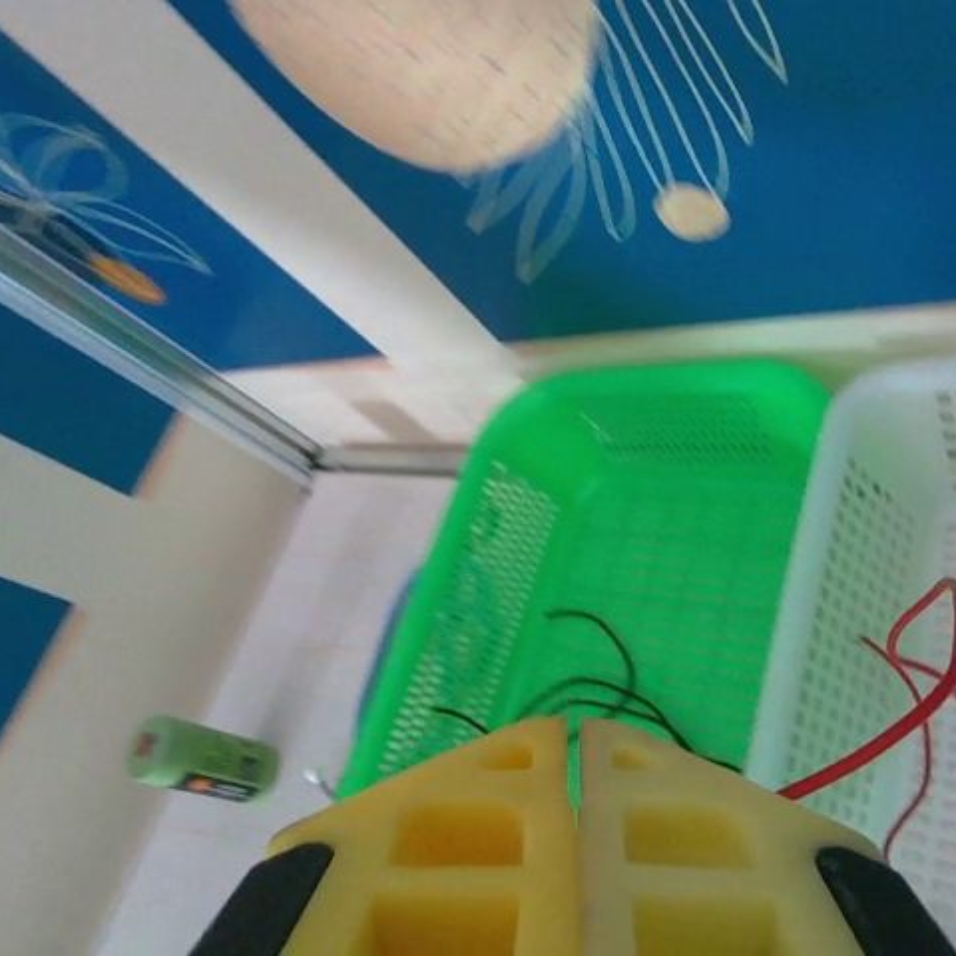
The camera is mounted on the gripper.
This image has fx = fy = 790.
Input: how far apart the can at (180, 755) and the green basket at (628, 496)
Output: 39.1 cm
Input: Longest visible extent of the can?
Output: 11.2 cm
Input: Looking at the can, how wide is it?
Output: 4.7 cm
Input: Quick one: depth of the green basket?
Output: 59.0 cm
